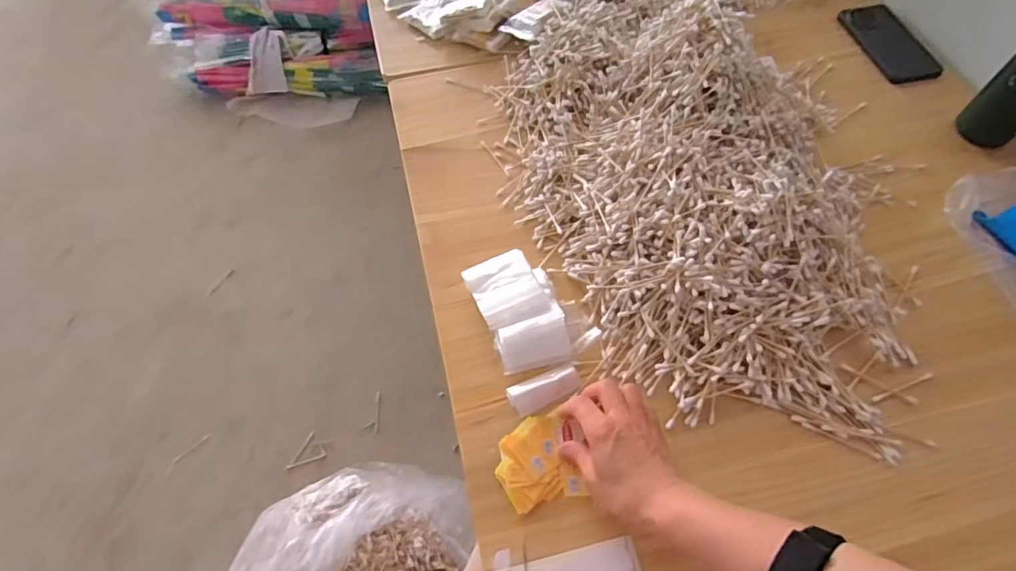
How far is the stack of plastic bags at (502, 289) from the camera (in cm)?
54.2
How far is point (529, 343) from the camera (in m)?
0.502
